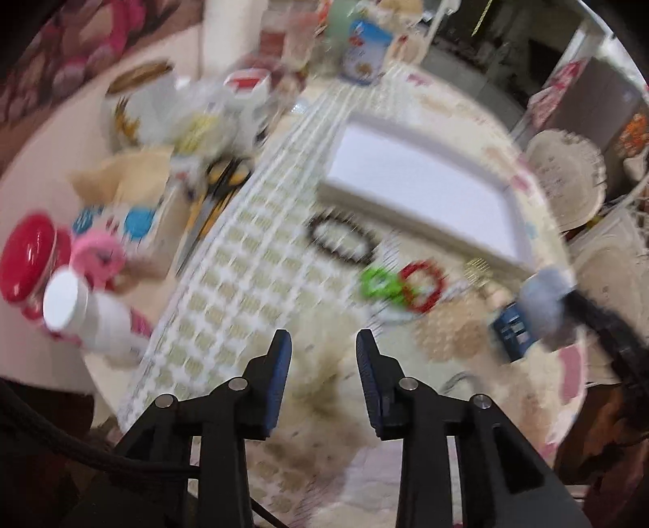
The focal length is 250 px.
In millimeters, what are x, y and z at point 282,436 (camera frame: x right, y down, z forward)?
(-33, 131, 167)

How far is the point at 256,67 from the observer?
10.92 inches

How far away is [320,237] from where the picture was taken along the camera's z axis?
0.256m

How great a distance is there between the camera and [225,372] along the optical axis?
181 millimetres

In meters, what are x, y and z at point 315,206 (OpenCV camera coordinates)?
(-0.010, -0.074, 0.272)

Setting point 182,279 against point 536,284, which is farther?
point 182,279

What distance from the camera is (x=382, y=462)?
0.556 ft

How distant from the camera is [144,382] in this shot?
157 millimetres

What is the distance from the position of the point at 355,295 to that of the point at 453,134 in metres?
0.485

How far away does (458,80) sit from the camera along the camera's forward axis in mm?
2129

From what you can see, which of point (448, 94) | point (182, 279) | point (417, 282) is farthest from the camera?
point (448, 94)

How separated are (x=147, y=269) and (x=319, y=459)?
224 millimetres

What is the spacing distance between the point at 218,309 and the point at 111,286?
0.132m

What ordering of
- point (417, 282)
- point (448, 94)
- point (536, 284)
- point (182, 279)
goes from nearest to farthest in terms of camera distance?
point (536, 284) < point (182, 279) < point (417, 282) < point (448, 94)

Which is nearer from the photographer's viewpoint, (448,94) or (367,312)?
(367,312)

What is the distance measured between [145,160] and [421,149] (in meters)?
0.407

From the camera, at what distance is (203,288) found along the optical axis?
20.8 cm

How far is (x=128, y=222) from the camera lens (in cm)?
17.2

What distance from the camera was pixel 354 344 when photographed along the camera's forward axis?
214mm

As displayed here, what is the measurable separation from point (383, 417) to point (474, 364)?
22.2 centimetres

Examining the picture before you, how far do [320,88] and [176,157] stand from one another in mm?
377

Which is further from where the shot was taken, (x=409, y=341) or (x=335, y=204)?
(x=335, y=204)

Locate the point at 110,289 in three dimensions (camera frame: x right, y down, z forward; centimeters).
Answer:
(-22.3, 1.8, 18.9)
